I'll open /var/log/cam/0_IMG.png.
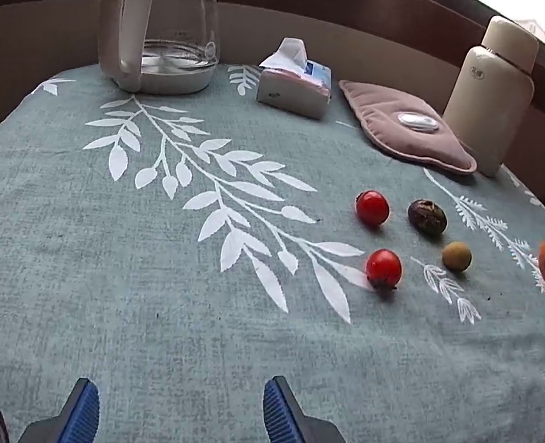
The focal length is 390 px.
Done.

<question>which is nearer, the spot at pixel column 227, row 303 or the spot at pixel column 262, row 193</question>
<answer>The spot at pixel column 227, row 303.</answer>
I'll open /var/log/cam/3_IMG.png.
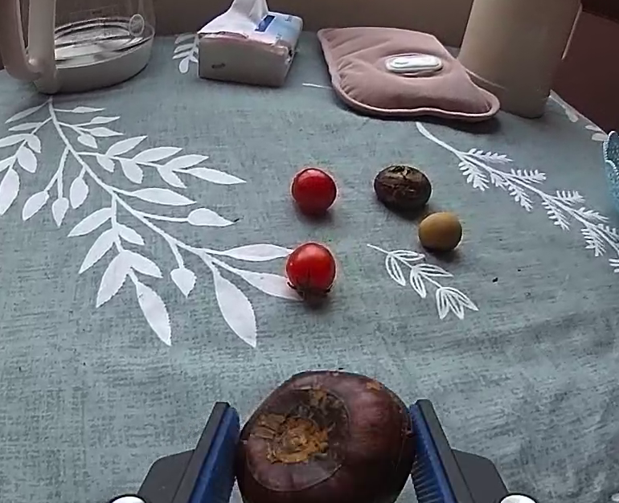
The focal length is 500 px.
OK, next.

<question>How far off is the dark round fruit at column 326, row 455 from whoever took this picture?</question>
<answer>0.097 m.</answer>
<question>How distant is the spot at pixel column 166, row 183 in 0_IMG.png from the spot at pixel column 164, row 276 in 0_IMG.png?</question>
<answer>0.103 m.</answer>
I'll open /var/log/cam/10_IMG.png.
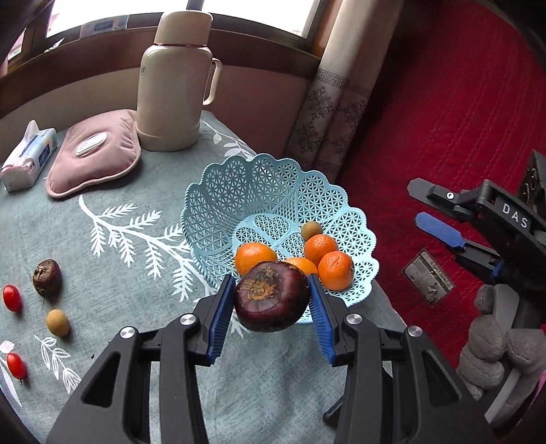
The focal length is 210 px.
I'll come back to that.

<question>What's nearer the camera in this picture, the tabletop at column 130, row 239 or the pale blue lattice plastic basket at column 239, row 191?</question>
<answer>The tabletop.</answer>
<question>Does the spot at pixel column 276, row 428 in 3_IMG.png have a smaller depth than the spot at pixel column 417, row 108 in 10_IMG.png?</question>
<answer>Yes.</answer>
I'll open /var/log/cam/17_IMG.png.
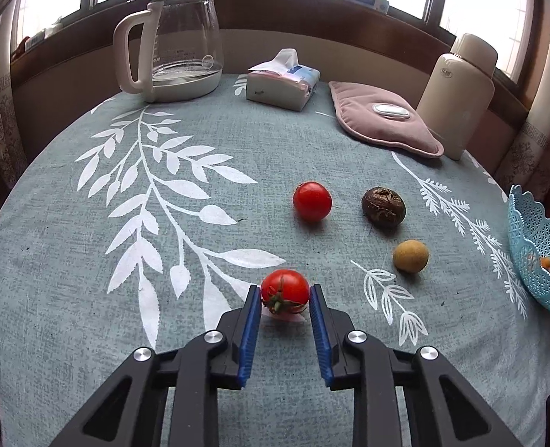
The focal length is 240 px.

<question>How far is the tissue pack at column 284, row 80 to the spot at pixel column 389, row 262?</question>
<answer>0.277 m.</answer>
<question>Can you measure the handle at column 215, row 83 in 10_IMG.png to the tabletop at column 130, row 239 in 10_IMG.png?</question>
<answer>0.323 m.</answer>
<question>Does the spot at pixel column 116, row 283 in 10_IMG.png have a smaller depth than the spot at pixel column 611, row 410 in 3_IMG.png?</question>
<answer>Yes.</answer>
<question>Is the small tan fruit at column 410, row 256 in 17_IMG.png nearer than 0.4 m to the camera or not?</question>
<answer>Yes.</answer>
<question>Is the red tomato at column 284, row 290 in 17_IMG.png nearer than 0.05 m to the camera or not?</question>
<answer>No.</answer>
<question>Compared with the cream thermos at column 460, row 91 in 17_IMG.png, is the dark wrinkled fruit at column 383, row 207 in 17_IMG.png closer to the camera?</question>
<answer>Yes.</answer>
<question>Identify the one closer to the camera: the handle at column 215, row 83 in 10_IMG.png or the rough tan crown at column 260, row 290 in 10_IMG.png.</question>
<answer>The rough tan crown.</answer>
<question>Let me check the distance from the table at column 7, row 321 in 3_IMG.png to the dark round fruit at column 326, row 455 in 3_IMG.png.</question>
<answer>0.214 m.</answer>
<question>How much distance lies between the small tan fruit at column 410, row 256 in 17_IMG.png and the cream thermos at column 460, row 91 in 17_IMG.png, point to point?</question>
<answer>0.335 m.</answer>
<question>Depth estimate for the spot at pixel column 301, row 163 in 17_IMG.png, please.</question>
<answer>0.230 m.</answer>
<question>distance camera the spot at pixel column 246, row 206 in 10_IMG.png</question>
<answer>0.268 m.</answer>
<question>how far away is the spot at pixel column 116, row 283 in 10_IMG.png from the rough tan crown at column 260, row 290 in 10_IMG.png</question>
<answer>0.156 m.</answer>
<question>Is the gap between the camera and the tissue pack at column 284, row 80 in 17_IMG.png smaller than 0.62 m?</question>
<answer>Yes.</answer>
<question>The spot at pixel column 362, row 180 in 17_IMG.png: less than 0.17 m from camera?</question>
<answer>No.</answer>
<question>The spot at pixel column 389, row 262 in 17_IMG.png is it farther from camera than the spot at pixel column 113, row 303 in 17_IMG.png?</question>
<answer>Yes.</answer>
